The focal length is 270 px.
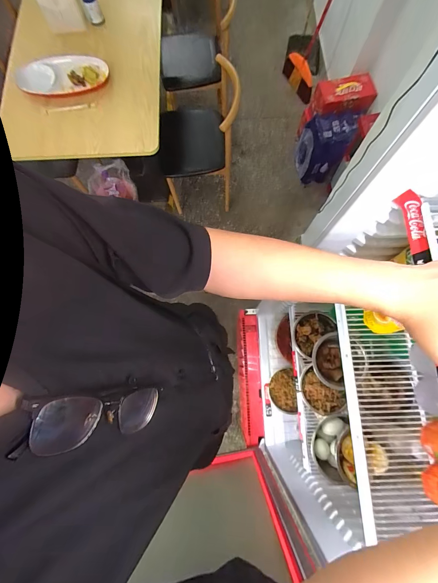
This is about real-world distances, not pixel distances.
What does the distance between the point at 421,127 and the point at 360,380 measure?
0.682 m

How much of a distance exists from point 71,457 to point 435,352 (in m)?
0.326

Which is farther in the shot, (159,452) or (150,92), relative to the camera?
(150,92)

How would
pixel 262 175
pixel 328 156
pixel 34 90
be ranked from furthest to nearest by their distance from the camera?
pixel 262 175, pixel 328 156, pixel 34 90

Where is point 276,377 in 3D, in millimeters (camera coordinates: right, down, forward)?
(214, 323, 1008)

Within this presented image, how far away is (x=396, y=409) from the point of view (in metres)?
0.720

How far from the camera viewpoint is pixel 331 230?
413 millimetres

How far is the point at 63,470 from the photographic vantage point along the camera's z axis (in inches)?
8.05

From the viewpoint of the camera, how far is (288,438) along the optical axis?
3.370 feet

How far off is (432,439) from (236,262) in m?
0.456

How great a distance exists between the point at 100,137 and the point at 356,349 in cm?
108.8

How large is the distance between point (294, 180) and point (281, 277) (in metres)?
1.572

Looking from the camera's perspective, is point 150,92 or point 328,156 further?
point 328,156

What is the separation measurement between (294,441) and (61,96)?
151.7 cm

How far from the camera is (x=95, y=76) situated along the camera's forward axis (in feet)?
3.116

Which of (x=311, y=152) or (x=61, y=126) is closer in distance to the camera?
(x=61, y=126)

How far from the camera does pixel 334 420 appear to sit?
730 mm

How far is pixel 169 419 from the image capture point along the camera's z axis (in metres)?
0.330

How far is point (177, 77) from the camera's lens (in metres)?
1.369

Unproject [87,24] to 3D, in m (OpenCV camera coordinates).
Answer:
(-0.481, -0.977, 0.983)

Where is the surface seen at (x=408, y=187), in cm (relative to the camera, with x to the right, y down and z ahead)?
(21.5, -11.9, 30.6)

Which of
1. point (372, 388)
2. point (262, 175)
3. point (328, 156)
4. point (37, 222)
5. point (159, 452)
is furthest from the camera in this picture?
point (262, 175)

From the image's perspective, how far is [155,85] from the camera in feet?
3.308
